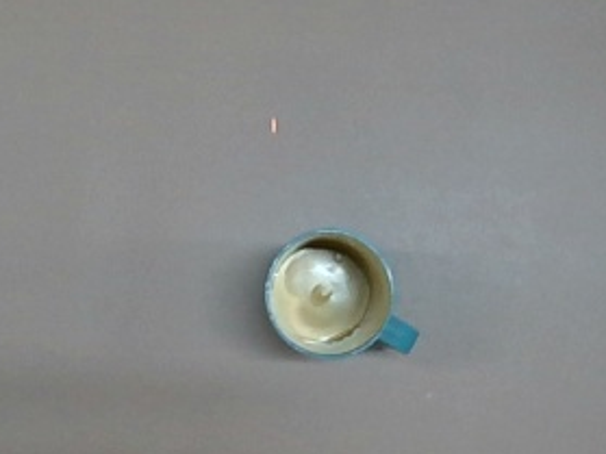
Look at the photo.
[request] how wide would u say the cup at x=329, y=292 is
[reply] 9.3 cm
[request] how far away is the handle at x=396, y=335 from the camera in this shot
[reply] 60.0 cm
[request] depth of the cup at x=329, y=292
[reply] 61.7 cm
